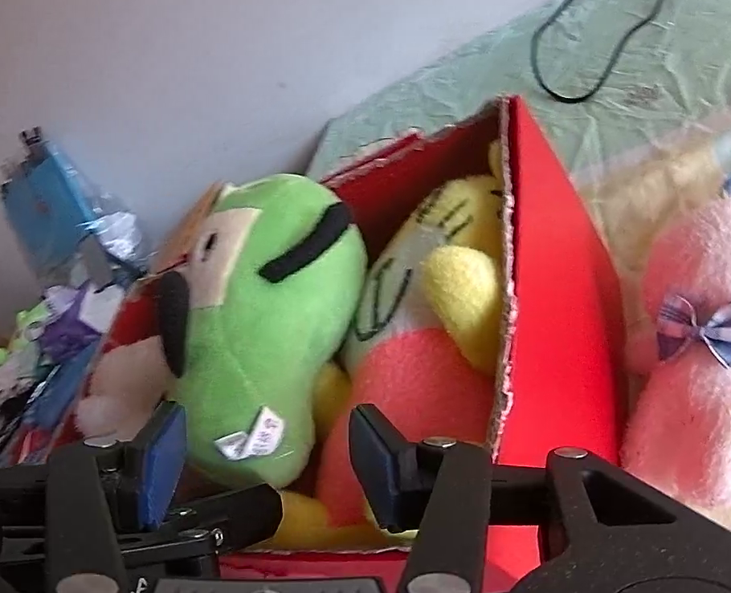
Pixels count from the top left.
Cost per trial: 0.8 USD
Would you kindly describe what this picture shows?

A black gripper is in front of an open red box holding colourful plush toys, with a fluffy pink toy wearing a bow to the right.

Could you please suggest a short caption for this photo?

Plush toys in a red box

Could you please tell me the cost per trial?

0.8 USD

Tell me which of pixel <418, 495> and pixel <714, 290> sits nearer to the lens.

Pixel <418, 495>.

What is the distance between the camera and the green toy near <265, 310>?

8.2in.

